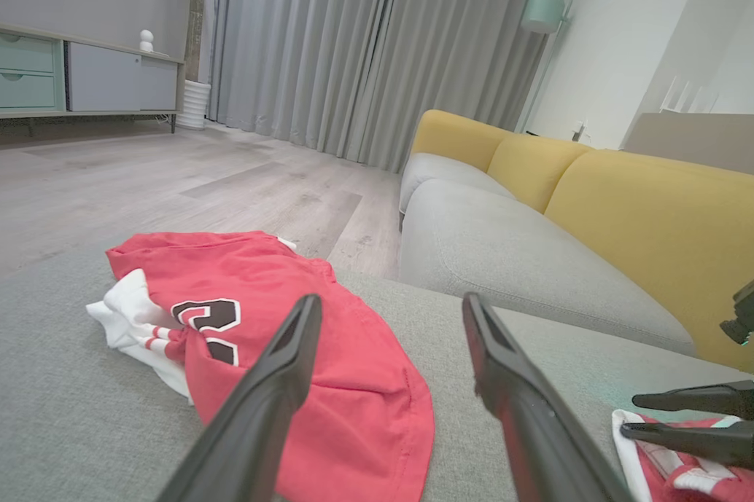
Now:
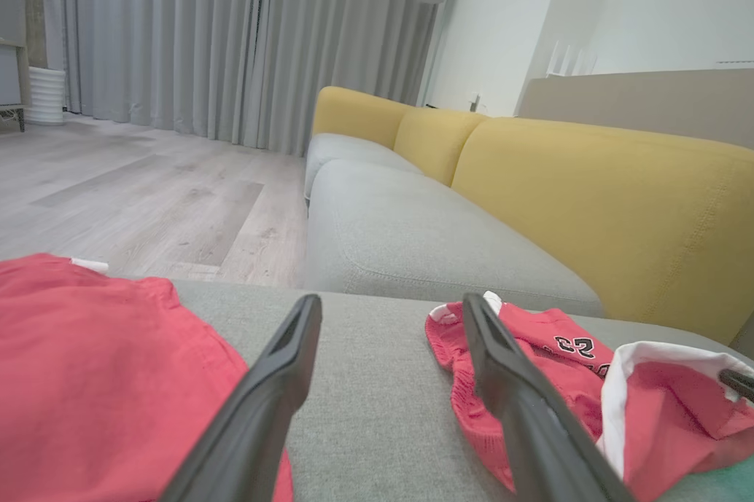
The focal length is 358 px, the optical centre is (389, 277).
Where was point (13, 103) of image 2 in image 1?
[169, 109]
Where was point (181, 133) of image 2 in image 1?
[295, 144]
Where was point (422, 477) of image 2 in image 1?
hidden
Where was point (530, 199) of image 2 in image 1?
[628, 235]
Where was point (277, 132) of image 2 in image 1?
[377, 149]
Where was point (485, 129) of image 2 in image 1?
[586, 160]
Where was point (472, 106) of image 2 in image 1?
[575, 136]
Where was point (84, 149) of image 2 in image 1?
[219, 152]
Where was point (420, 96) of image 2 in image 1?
[520, 122]
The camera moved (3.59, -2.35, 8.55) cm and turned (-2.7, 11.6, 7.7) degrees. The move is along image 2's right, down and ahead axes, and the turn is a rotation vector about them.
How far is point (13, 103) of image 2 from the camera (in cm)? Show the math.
Match in image 1: (169, 109)
Lens distortion: too large to triangulate
Depth ~ 187.3 cm
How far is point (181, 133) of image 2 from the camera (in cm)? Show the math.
Match in image 1: (295, 144)
Lens distortion: small
With the camera's turn undone = (295, 144) rotated by (2.7, -11.6, -7.7) degrees = (189, 133)
Parallax in x = 189 - 181 = 8 px, too small to triangulate
Depth ~ 305.8 cm
